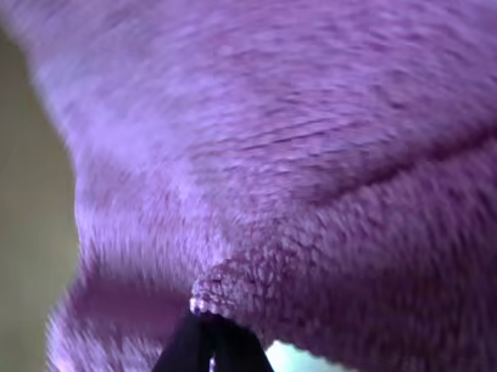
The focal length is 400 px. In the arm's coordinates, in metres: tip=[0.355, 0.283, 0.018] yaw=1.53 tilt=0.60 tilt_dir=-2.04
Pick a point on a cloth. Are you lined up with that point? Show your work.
Cloth: at (328, 123)
Going straight down, the gripper lands at: (258, 286)
Offset right in the picture ≈ 0.013 m
Offset up in the picture ≈ 0.048 m
Picture right, in the arm's axes = (cos(yaw), sin(yaw)) = (cos(1.53), sin(1.53)) = (0.041, 0.999)
Picture up, in the arm's axes = (-sin(yaw), cos(yaw)) = (-0.999, 0.041)
Move = offset right × picture right + offset up × picture up = 0.013 × (0.041, 0.999) + 0.048 × (-0.999, 0.041) = (-0.047, 0.015) m
Target = tip + move = (0.355, 0.283) + (-0.047, 0.015) = (0.308, 0.298) m
Length of the move = √((-0.047)² + 0.015²) = 0.049 m
Lined up (within 0.02 m)? 0.049 ≥ 0.02, so no
